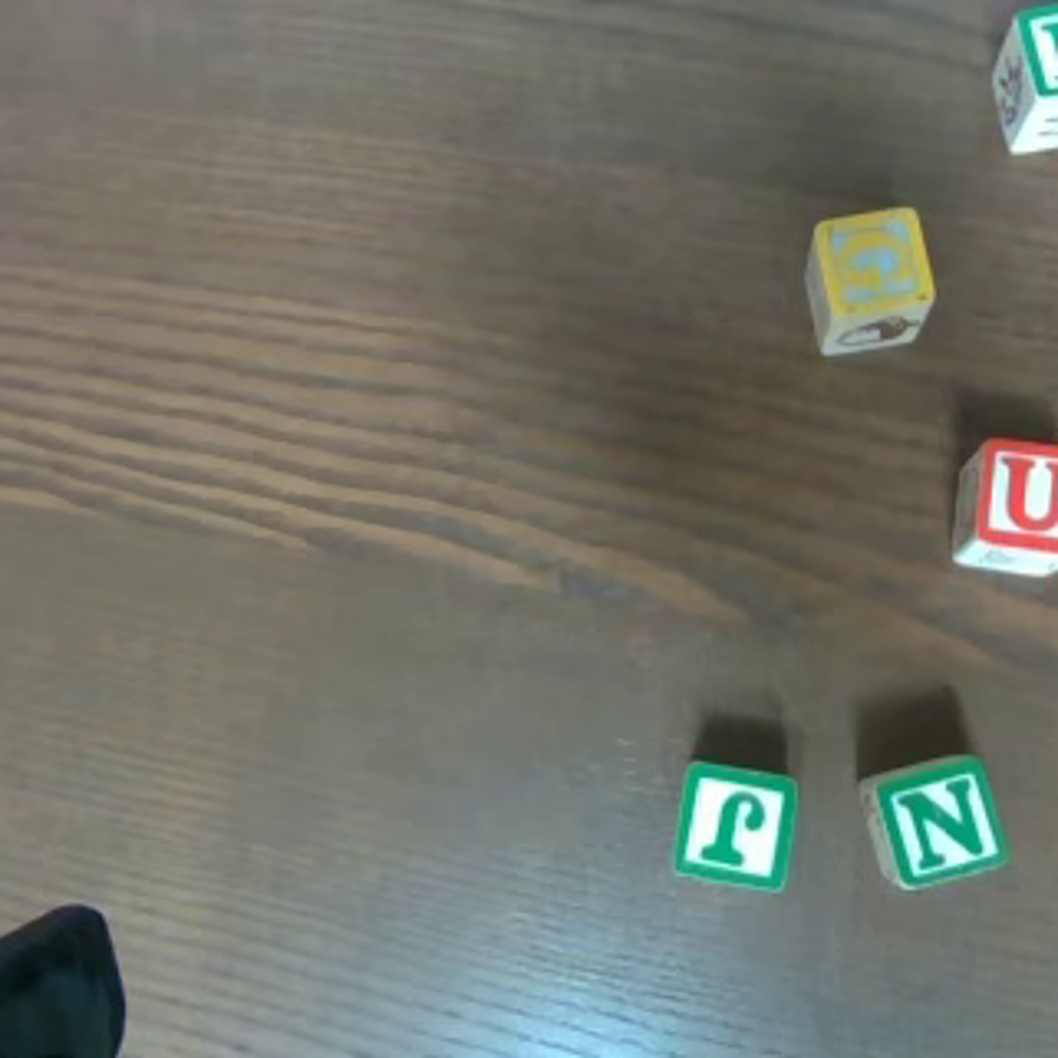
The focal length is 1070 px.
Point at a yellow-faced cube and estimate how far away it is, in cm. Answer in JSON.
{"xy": [868, 265], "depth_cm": 31.1}
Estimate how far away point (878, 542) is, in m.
0.327
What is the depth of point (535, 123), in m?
0.359
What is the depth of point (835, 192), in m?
0.347
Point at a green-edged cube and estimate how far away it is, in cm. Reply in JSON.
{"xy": [736, 802], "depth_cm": 28.8}
